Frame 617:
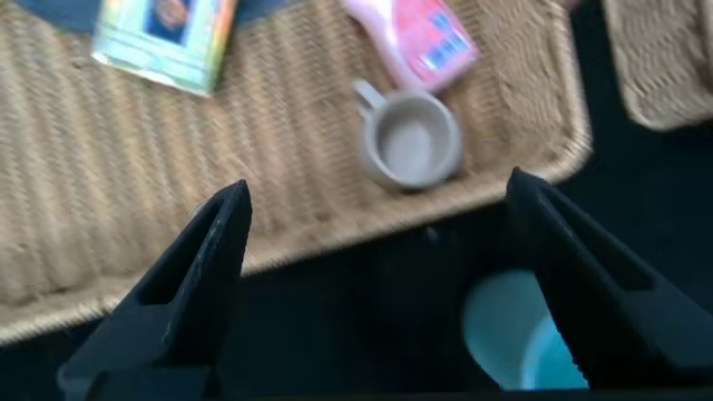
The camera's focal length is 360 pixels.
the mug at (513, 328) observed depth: 18.7 centimeters
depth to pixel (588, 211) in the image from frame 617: 27.5 centimeters
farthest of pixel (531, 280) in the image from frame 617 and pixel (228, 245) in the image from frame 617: pixel (531, 280) in the image from frame 617
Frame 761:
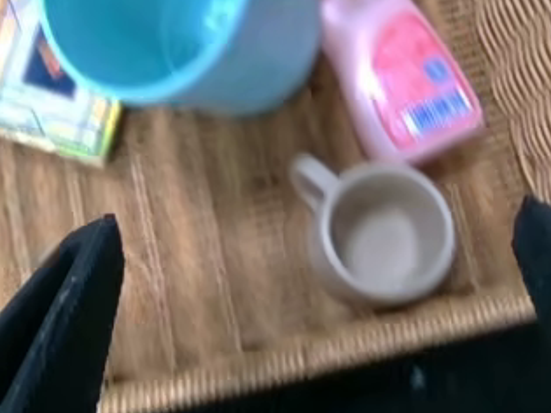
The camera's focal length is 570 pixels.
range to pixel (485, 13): 27.7 centimeters
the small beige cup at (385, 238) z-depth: 23.8 centimeters
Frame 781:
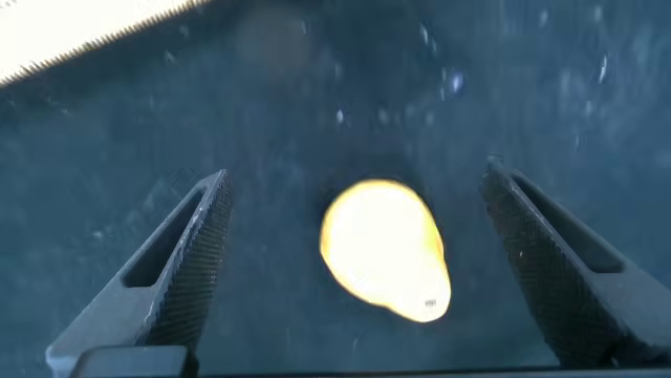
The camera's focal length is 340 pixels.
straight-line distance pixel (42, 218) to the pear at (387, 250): 21.4 centimeters
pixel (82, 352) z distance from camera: 6.1 centimeters
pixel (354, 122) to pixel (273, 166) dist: 5.9 centimeters
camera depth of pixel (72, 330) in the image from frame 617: 23.2 centimeters
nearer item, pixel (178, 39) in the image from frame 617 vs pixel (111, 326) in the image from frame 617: pixel (111, 326) in the image from frame 617
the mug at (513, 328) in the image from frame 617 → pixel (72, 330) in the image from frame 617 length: 27.0 centimeters
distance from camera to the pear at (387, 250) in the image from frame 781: 16.4 centimeters
